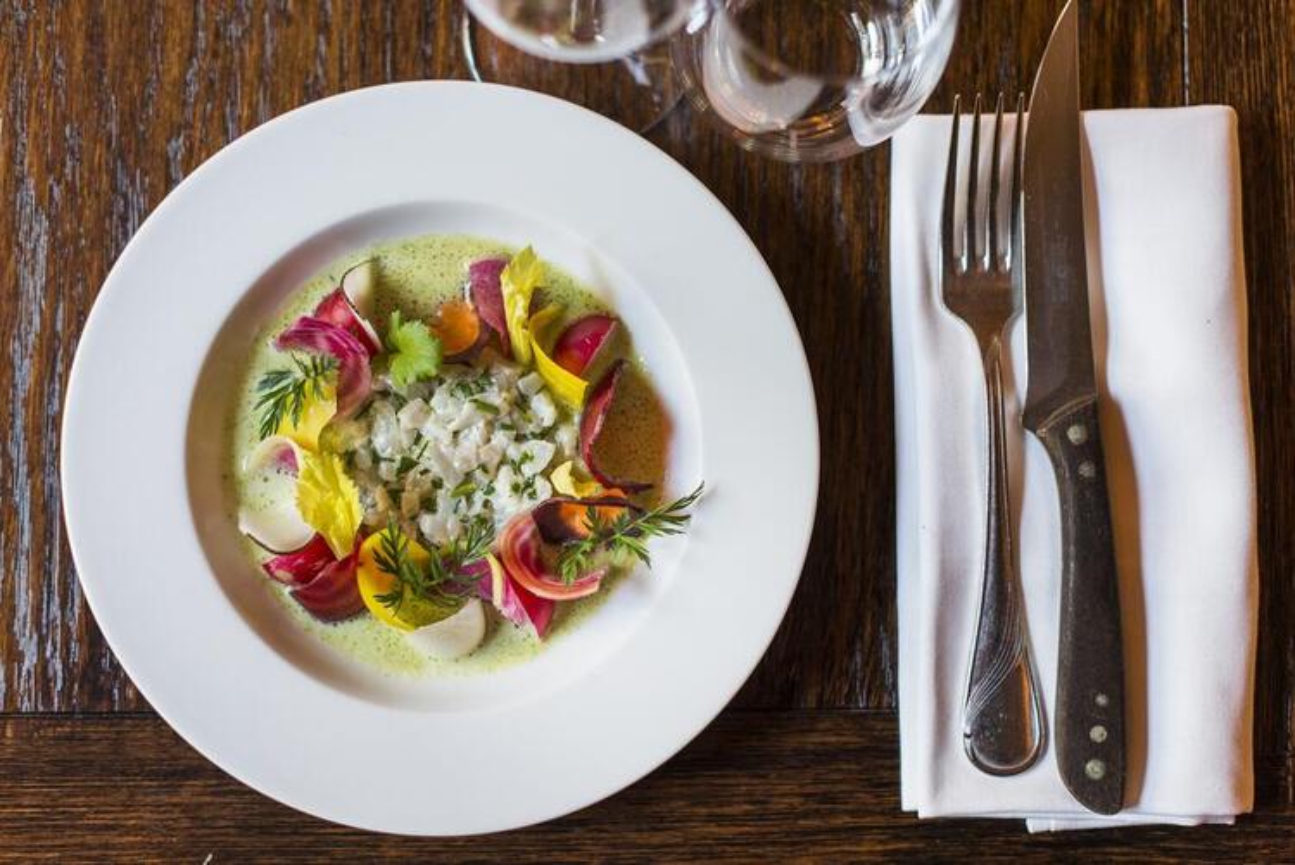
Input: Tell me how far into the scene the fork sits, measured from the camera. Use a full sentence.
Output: The picture puts the fork at a depth of 0.561 m.
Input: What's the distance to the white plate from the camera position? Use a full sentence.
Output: As far as I can tell, the white plate is 0.556 m from the camera.
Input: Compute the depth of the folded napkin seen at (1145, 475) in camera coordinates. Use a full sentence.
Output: From the viewpoint of this photo, the folded napkin seen at (1145, 475) is 0.564 m away.
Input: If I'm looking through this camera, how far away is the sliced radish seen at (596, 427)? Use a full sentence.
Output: The sliced radish seen at (596, 427) sits 0.562 m from the camera.
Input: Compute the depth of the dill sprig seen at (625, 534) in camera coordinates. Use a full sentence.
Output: The dill sprig seen at (625, 534) is at a depth of 0.558 m.
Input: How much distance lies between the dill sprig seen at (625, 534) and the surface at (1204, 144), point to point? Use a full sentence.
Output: The real-world distance between the dill sprig seen at (625, 534) and the surface at (1204, 144) is approximately 0.219 m.
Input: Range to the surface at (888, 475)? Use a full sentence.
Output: The camera is separated from the surface at (888, 475) by 0.579 m.
